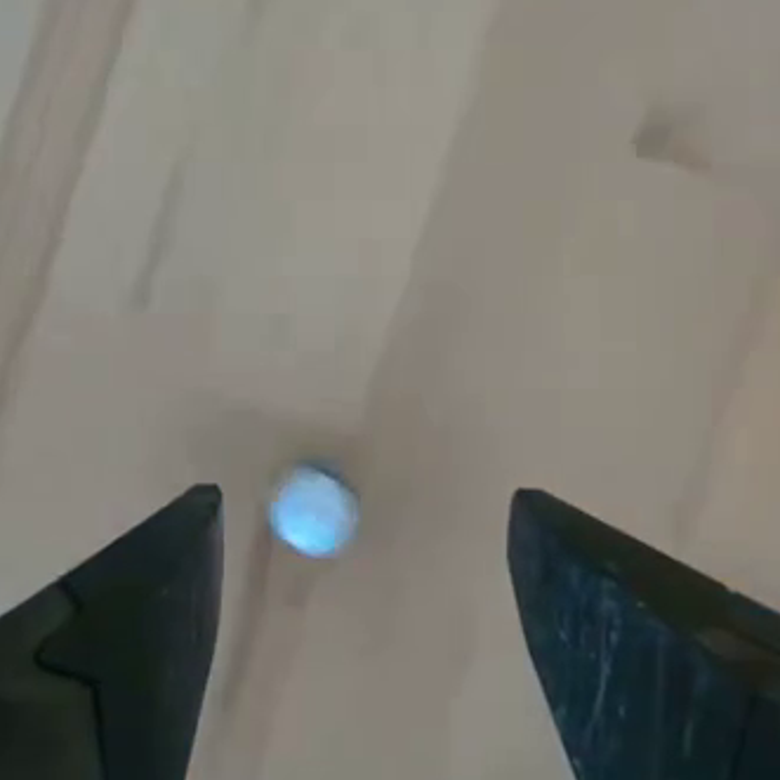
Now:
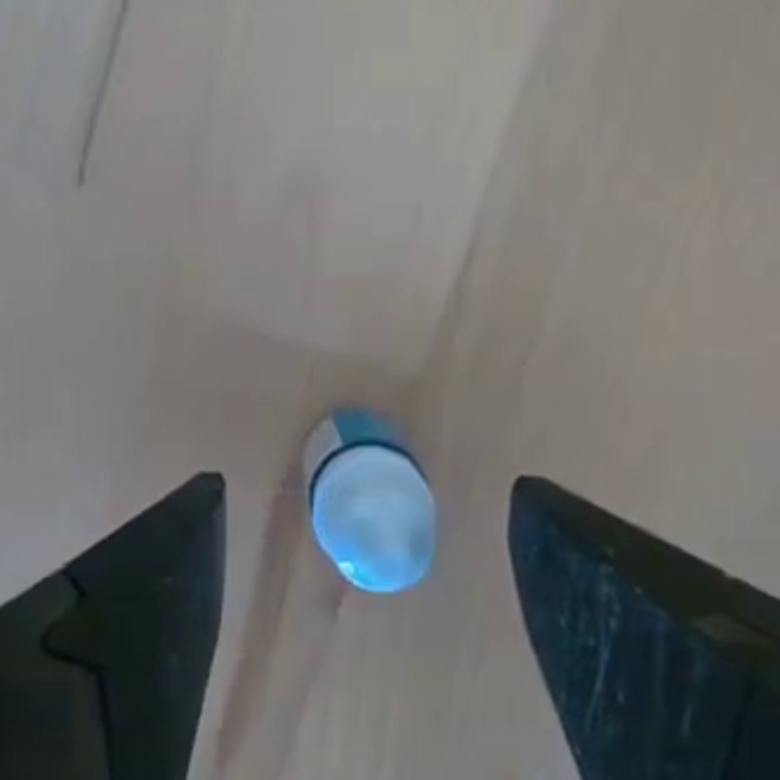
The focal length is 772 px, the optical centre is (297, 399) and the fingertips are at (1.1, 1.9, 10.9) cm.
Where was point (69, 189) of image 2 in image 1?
[135, 314]
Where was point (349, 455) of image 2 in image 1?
[305, 481]
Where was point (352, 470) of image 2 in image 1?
[308, 490]
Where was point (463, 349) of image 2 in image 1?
[383, 411]
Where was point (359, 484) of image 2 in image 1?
[313, 500]
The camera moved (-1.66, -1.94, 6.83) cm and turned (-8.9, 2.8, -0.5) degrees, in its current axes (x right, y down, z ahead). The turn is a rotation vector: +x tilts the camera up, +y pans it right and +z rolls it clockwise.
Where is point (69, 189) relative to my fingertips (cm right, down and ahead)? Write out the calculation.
Same point in image 1: (135, 314)
Lens distortion: small, but there's too little parallax to triangulate reliably
Depth by eye ~ 13.1 cm
Right of the camera = (x - centre x) * depth / focal length = (69 - 297) * 13.1 / 772 = -3.9 cm
Down from the camera = (y - centre y) * depth / focal length = (189 - 399) * 13.1 / 772 = -3.6 cm
Offset = (right, down, depth) - fingertips = (-3.9, -3.6, 13.1) - (1.1, 1.9, 10.9) = (-5.0, -5.5, 2.2) cm
Between the fingers? no
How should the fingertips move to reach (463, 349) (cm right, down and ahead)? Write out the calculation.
Same point in image 1: (383, 411)
Lens distortion: small
Without the rotation = (383, 411) rotated by (8.9, -2.8, 0.5) degrees = (346, 291)
Shift in x = 346 - 463 = -117 px
Pixels from centre = 346 - 297 = 49 px
Depth = (focal length * move right - pixels from centre * move ahead) / shift = (772 * (-1.66) - 49 * 6.83) / (-117) = (-1281.52 - 334.67) / (-117) = -1616.19 / (-117) = 13.8 cm
Right of the camera = (x - centre x) * depth / focal length = (463 - 297) * 13.8 / 772 = 3.0 cm
Down from the camera = (y - centre y) * depth / focal length = (349 - 399) * 13.8 / 772 = -0.9 cm
Offset = (right, down, depth) - fingertips = (3.0, -0.9, 13.8) - (1.1, 1.9, 10.9) = (1.9, -2.8, 2.9) cm
Between the fingers? no
